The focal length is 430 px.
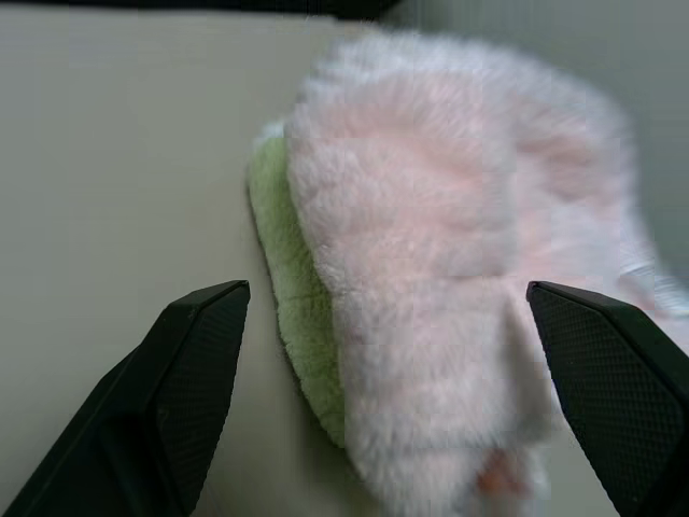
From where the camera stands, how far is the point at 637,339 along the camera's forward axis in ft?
0.231

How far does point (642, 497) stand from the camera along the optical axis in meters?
0.068

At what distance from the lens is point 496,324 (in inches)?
3.99

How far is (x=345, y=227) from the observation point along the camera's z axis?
9.8 cm

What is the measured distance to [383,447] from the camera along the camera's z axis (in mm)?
86

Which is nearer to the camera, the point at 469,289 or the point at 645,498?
the point at 645,498

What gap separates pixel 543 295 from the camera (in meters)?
0.098

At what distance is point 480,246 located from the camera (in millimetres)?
104

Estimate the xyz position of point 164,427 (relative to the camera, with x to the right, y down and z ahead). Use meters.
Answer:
(-0.027, 0.025, 0.062)

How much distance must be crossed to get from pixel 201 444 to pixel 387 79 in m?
0.092

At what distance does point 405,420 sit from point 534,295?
0.041 meters

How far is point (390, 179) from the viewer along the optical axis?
10.1 cm

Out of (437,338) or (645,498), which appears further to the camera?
(437,338)

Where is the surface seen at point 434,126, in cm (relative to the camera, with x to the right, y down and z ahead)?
(2.3, -3.4, 10.8)

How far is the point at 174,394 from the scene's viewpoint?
0.214ft

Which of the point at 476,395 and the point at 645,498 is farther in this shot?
the point at 476,395

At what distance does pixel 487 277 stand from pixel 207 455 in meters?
0.073

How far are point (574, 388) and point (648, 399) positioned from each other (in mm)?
21

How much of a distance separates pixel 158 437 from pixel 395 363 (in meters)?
0.046

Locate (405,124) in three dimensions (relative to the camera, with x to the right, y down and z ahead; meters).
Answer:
(0.015, -0.035, 0.108)
